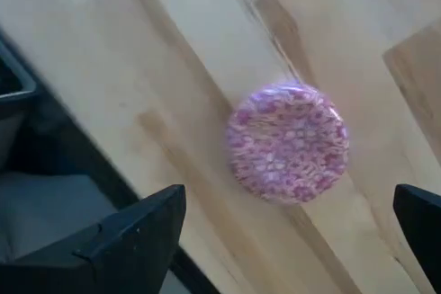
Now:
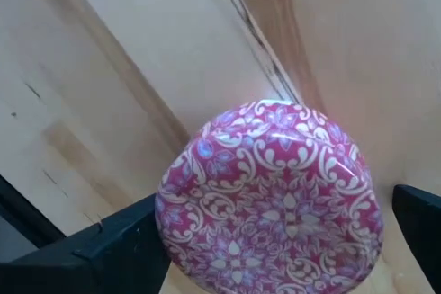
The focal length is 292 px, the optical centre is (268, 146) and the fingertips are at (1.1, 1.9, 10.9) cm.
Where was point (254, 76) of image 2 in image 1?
[275, 73]
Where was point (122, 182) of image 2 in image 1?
[186, 146]
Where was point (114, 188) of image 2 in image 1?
[179, 152]
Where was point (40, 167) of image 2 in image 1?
[131, 142]
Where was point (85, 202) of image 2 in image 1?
[156, 166]
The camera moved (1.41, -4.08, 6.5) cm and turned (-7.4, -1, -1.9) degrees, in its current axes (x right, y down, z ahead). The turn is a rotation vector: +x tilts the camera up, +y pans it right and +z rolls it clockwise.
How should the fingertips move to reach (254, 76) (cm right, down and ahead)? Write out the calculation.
Match in image 1: (275, 73)
Lens distortion: small
Without the rotation = (275, 73) rotated by (7.4, 1, 1.9) degrees = (284, 32)
Shift in y = 32 - 76 = -44 px
Pixels from centre = 32 - 146 = -114 px
Depth = (focal length * move down - pixels from centre * move ahead) / shift = (292 * (-4.08) - (-114) * 6.5) / (-44) = (-1191.36 - (-741)) / (-44) = -450.36 / (-44) = 10.2 cm
Right of the camera = (x - centre x) * depth / focal length = (254 - 268) * 10.2 / 292 = -0.5 cm
Down from the camera = (y - centre y) * depth / focal length = (76 - 146) * 10.2 / 292 = -2.4 cm
Offset = (right, down, depth) - fingertips = (-0.5, -2.4, 10.2) - (1.1, 1.9, 10.9) = (-1.6, -4.3, -0.7) cm
If I closed now, would that point be between the fingertips? no
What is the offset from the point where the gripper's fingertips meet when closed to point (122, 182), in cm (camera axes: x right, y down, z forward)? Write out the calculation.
Match in image 1: (186, 146)
Lens distortion: small
Without the rotation = (186, 146) rotated by (7.4, 1, 1.9) degrees = (191, 106)
Shift in y = 106 - 182 = -76 px
Pixels from centre = 106 - 146 = -40 px
Depth = (focal length * move down - pixels from centre * move ahead) / shift = (292 * (-4.08) - (-40) * 6.5) / (-76) = (-1191.36 - (-260)) / (-76) = -931.36 / (-76) = 12.3 cm
Right of the camera = (x - centre x) * depth / focal length = (122 - 268) * 12.3 / 292 = -6.2 cm
Down from the camera = (y - centre y) * depth / focal length = (182 - 146) * 12.3 / 292 = 1.5 cm
Offset = (right, down, depth) - fingertips = (-6.2, 1.5, 12.3) - (1.1, 1.9, 10.9) = (-7.3, -0.4, 1.4) cm
If I closed now, would that point be between the fingertips? no
